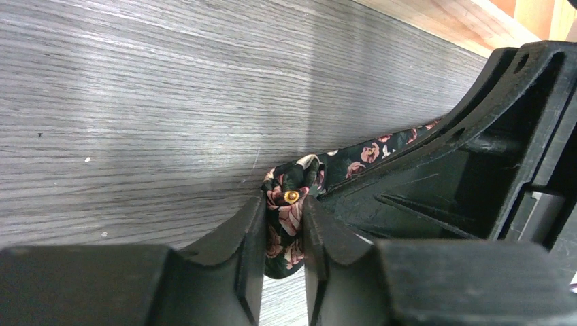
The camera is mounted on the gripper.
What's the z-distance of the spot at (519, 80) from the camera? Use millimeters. 100 mm
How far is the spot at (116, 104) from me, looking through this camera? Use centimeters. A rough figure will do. 11 cm
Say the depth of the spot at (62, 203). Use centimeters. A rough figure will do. 11 cm
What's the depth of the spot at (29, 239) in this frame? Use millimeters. 101 mm
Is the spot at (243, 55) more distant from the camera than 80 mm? yes
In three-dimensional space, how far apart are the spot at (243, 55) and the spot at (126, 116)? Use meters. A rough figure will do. 0.06 m
